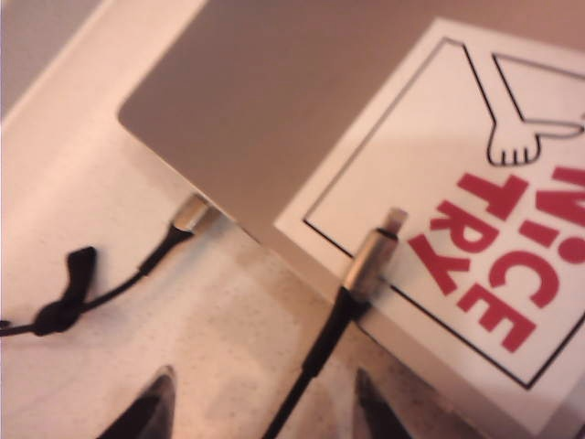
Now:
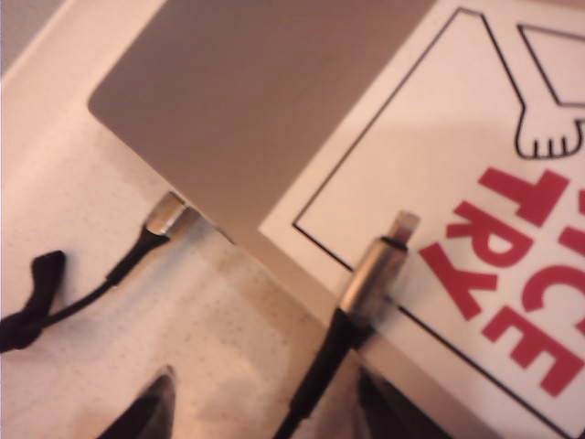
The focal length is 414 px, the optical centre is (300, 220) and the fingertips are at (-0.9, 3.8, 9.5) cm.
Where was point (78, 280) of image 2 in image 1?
[109, 272]
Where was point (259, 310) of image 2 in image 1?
[273, 296]
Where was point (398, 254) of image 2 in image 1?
[390, 243]
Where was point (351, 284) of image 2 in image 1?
[352, 268]
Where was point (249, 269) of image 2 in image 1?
[264, 259]
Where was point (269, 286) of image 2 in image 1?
[282, 274]
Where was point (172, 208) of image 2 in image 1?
[195, 208]
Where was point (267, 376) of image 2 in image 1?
[280, 350]
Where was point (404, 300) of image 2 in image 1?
[395, 280]
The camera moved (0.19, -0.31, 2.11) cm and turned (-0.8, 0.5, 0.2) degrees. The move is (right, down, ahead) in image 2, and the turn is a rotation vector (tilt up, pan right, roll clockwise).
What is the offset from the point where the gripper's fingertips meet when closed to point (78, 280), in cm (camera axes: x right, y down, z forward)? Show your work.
Same point in image 1: (109, 272)
Lens distortion: small
Without the rotation = (109, 272) rotated by (0.8, -0.5, -0.2) degrees = (105, 267)
Parallax in x = 105 − 78 = 27 px
Pixels from centre = 105 − 300 = -195 px
Depth = (focal length × move right − pixels from centre × move ahead) ÷ parallax = (414 × 0.19 − (-195) × 2.11) ÷ 27 = (78.66 − (-411.45)) ÷ 27 = 490.11 ÷ 27 = 18.2 cm
Right of the camera = (x − centre x) × depth ÷ focal length = (78 − 300) × 18.2 ÷ 414 = -9.8 cm
Down from the camera = (y − centre y) × depth ÷ focal length = (280 − 220) × 18.2 ÷ 414 = 2.6 cm
Offset = (right, down, depth) − fingertips = (-9.8, 2.6, 18.2) − (-0.9, 3.8, 9.5) = (-8.9, -1.2, 8.7) cm
Between the fingers? no
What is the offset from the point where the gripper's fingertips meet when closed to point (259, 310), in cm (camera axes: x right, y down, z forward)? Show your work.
Same point in image 1: (273, 296)
Lens distortion: small
Without the rotation = (273, 296) rotated by (0.8, -0.5, -0.2) degrees = (270, 290)
Parallax in y = 290 − 310 = -20 px
Pixels from centre = 290 − 220 = 70 px
Depth = (focal length × move down − pixels from centre × move ahead) ÷ parallax = (414 × (-0.31) − 70 × 2.11) ÷ (-20) = (-128.34 − 147.7) ÷ (-20) = -276.04 ÷ (-20) = 13.8 cm
Right of the camera = (x − centre x) × depth ÷ focal length = (259 − 300) × 13.8 ÷ 414 = -1.4 cm
Down from the camera = (y − centre y) × depth ÷ focal length = (310 − 220) × 13.8 ÷ 414 = 3.0 cm
Offset = (right, down, depth) − fingertips = (-1.4, 3.0, 13.8) − (-0.9, 3.8, 9.5) = (-0.5, -0.8, 4.3) cm
Between the fingers? no
